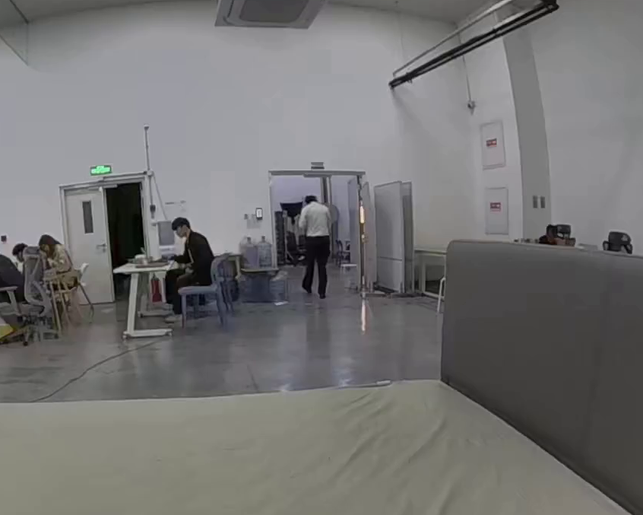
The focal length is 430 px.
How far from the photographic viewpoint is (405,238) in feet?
22.96

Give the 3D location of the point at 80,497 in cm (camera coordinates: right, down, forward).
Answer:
(-49.9, 51.2, 71.8)

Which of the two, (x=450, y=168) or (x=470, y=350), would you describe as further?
(x=450, y=168)

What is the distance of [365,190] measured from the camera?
7.86m

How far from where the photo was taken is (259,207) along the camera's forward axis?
7.30 m

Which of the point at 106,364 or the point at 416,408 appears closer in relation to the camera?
the point at 416,408

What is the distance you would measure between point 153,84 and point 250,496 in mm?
7273

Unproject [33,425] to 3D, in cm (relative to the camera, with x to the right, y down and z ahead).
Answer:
(-86.5, 50.1, 103.1)

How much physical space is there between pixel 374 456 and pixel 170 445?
536mm

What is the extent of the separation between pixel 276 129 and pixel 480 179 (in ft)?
13.58

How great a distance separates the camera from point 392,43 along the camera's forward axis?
26.112 ft

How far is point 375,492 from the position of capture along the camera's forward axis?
0.84 m

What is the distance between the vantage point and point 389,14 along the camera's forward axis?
25.984 ft

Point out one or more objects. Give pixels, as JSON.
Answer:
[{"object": "grey upholstered headboard", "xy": [641, 411]}]

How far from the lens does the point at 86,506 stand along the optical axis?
0.69 meters

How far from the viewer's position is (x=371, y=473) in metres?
0.92

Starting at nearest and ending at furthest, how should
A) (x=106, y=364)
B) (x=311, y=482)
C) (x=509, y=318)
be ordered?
(x=311, y=482) < (x=509, y=318) < (x=106, y=364)

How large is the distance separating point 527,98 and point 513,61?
2.321 ft
